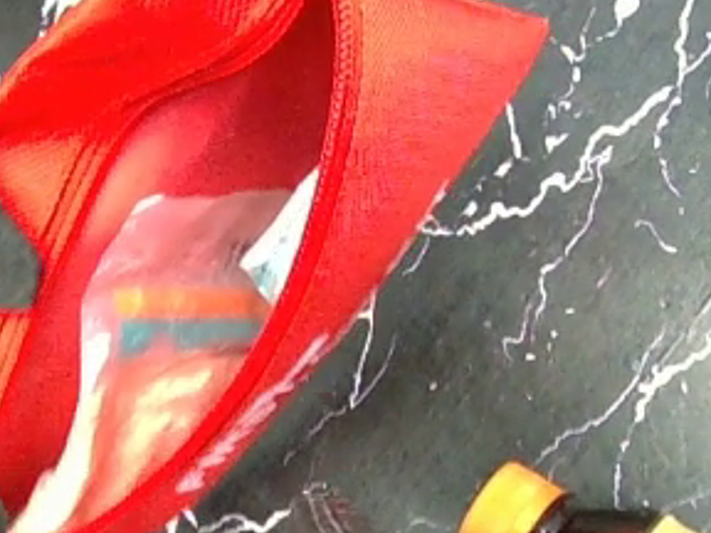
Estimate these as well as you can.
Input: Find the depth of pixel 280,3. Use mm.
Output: 164 mm
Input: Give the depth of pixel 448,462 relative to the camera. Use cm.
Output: 29.2 cm
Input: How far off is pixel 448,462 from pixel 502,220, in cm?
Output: 7.3 cm
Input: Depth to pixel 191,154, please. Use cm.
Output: 20.0 cm
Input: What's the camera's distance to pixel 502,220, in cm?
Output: 30.1 cm
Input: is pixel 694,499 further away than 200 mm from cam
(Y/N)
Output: Y
